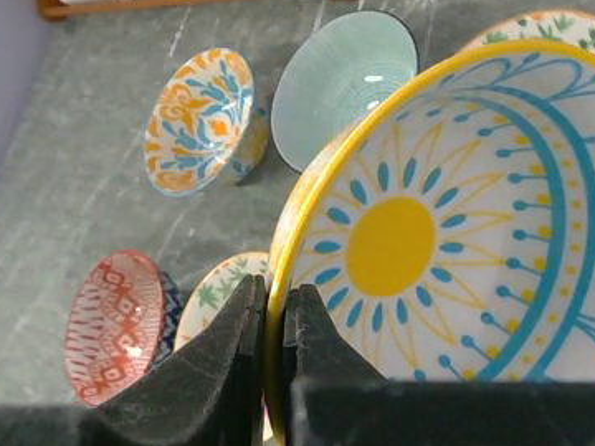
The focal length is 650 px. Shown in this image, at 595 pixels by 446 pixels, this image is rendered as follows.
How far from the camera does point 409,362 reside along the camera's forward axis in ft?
0.624

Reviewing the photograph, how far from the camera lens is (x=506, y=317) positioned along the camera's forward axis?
0.646ft

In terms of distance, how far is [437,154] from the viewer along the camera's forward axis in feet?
0.573

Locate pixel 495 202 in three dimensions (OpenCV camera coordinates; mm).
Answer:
(57, -6, 187)

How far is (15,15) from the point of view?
0.822m

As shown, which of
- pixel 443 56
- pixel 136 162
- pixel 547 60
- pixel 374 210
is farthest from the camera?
pixel 136 162

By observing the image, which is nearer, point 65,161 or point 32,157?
point 65,161

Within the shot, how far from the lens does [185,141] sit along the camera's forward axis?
0.545 m

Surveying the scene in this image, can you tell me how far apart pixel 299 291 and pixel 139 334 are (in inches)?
17.00

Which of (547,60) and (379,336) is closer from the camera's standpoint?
(547,60)

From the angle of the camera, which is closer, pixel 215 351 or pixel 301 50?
pixel 215 351

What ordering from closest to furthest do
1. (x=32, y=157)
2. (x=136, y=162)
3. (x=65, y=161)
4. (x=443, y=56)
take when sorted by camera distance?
1. (x=443, y=56)
2. (x=136, y=162)
3. (x=65, y=161)
4. (x=32, y=157)

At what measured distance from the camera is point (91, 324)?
0.530 metres

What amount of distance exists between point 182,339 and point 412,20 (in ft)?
0.899

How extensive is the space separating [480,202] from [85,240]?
21.09 inches

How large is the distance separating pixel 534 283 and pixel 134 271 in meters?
0.384

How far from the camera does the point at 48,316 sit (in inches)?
25.87

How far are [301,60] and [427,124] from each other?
28.8cm

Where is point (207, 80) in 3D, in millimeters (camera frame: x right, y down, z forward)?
(-74, -117, 531)

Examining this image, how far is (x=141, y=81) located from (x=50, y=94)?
19.0cm

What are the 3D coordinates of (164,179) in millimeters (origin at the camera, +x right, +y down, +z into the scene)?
(-105, -35, 514)

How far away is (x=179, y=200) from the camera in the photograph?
57.1 cm

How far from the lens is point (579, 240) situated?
0.190 metres
